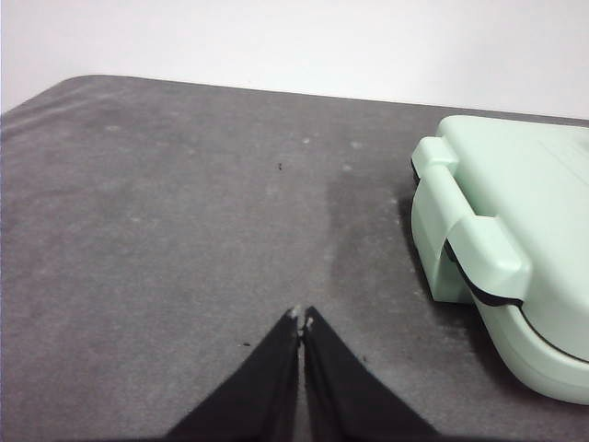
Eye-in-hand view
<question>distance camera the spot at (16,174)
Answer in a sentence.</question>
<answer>Along the camera's viewing axis, the spot at (16,174) is 0.401 metres out.</answer>
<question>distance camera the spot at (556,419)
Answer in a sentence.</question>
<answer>Along the camera's viewing axis, the spot at (556,419) is 0.230 metres out.</answer>
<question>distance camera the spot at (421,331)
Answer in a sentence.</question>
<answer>Along the camera's viewing axis, the spot at (421,331) is 0.276 metres out.</answer>
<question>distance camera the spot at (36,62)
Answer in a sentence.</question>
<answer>Along the camera's viewing axis, the spot at (36,62) is 0.672 metres out.</answer>
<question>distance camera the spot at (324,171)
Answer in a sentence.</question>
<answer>Along the camera's viewing axis, the spot at (324,171) is 0.461 metres out.</answer>
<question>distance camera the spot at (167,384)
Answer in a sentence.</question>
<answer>Along the camera's viewing axis, the spot at (167,384) is 0.228 metres out.</answer>
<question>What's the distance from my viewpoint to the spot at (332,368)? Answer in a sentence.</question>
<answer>The distance from the camera to the spot at (332,368) is 0.085 metres.</answer>
